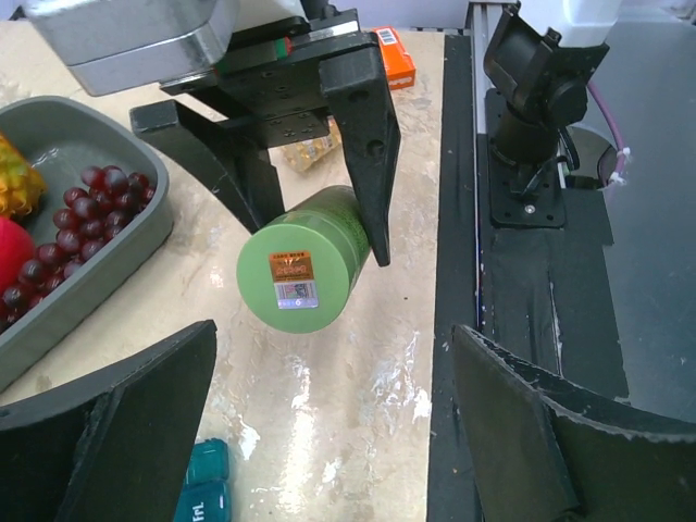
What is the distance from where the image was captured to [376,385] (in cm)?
34.8

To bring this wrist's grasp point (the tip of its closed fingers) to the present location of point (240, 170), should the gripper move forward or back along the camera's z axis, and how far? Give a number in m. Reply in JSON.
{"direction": "forward", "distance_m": 0.055}

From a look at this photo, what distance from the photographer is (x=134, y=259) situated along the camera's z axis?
39.4 cm

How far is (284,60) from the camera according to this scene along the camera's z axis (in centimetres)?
14.9

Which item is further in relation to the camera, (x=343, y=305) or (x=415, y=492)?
(x=415, y=492)

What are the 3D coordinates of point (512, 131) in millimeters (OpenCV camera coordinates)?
(154, -130, 410)

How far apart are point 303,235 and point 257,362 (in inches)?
8.81

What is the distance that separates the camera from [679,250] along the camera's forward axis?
386mm

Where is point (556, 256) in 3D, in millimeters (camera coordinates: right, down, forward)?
(187, -8, 392)

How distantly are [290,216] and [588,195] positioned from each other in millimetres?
363

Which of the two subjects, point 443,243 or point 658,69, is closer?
point 443,243

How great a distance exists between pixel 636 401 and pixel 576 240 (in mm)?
149

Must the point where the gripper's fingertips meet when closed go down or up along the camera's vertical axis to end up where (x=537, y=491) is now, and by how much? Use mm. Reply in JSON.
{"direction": "down", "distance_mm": 19}

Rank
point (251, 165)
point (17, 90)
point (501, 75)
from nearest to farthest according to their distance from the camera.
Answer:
point (251, 165) → point (501, 75) → point (17, 90)

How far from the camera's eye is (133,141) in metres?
0.416

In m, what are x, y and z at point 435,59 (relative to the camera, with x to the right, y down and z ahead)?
(0.108, -0.274, 0.562)

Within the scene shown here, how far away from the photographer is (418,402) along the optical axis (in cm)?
33.9

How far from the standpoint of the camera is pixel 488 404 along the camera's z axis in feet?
0.353

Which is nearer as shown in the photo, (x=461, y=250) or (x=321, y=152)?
(x=461, y=250)

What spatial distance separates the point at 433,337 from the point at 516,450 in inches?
10.98

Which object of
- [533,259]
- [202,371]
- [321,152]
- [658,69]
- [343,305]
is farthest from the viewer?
[658,69]

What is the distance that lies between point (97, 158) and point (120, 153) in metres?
0.054

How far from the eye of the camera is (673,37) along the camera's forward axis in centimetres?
54.0

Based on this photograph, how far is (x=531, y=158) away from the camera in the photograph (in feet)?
1.383

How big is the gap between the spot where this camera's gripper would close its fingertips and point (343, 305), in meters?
0.030

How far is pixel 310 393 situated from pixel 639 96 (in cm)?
49.9

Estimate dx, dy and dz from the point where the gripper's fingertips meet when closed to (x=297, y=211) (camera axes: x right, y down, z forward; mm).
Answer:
(-18, -48, 44)
